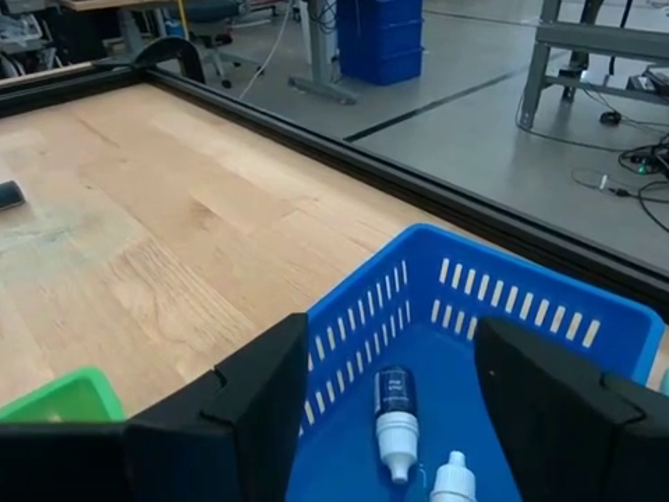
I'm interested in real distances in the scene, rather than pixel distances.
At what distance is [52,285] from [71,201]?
0.369ft

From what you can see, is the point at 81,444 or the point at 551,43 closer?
the point at 81,444

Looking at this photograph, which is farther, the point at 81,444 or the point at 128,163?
the point at 128,163

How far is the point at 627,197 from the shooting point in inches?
75.35

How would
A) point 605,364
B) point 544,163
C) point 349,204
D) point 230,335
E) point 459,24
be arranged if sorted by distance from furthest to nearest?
1. point 459,24
2. point 544,163
3. point 349,204
4. point 230,335
5. point 605,364

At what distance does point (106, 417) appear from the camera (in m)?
0.157

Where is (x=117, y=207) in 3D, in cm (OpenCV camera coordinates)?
(-17.5, -3.6, 36.9)

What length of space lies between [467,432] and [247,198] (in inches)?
9.80

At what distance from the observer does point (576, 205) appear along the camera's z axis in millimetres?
1875

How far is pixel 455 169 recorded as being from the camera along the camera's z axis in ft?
7.173

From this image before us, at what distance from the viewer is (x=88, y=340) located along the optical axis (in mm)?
253

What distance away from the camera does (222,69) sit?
362.2cm

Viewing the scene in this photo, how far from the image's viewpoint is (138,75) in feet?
2.073

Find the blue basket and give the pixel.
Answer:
[510,314]

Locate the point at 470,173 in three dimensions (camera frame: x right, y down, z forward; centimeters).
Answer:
(64.9, -36.9, 214.1)

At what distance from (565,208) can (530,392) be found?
2.031 metres

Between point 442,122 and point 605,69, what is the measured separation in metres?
1.036

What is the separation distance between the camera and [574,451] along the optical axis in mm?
66
